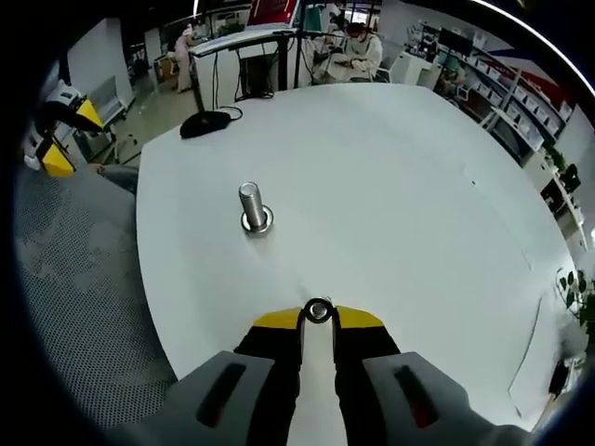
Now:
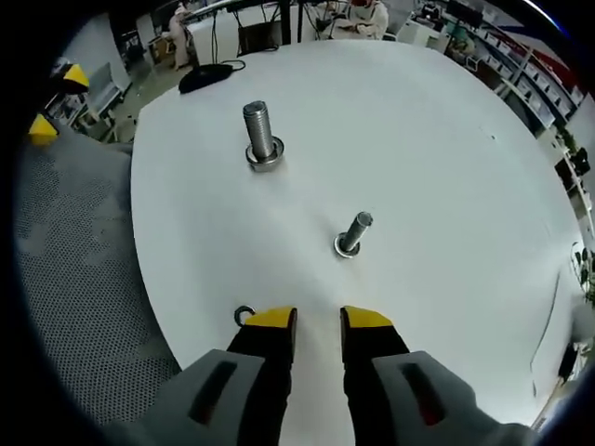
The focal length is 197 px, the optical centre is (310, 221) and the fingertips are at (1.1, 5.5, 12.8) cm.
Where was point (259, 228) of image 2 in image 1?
[253, 286]
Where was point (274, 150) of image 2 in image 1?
[265, 220]
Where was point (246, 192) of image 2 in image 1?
[242, 255]
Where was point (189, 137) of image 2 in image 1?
[190, 190]
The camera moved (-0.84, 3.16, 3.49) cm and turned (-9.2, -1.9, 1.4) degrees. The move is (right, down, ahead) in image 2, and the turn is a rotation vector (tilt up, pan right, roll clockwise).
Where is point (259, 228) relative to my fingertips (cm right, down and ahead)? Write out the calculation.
Match in image 1: (253, 286)
Lens distortion: too large to triangulate
Estimated depth ≈ 15.9 cm
Right of the camera = (x - centre x) × depth / focal length = (259 - 310) × 15.9 / 197 = -4.1 cm
Down from the camera = (y - centre y) × depth / focal length = (228 - 221) × 15.9 / 197 = 0.6 cm
From the fingertips = (right, down, depth) - fingertips = (-4.1, 0.6, 15.9) - (1.1, 5.5, 12.8) = (-5.2, -4.9, 3.1) cm
Would the fingertips close on that exact spot? no
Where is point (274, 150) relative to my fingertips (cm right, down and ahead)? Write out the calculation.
Match in image 1: (265, 220)
Lens distortion: too large to triangulate
Estimated depth ≈ 17.0 cm
Right of the camera ≈ -3.3 cm
Down from the camera ≈ -6.4 cm
From the fingertips = (right, down, depth) - fingertips = (-3.3, -6.4, 17.0) - (1.1, 5.5, 12.8) = (-4.4, -11.9, 4.2) cm
Would the fingertips close on that exact spot? no
